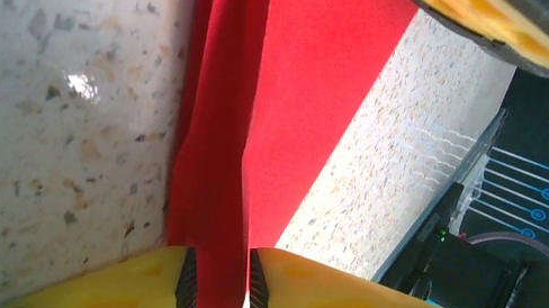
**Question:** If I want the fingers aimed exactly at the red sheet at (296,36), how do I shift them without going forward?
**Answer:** Just 1.6 centimeters right and 4.2 centimeters up.

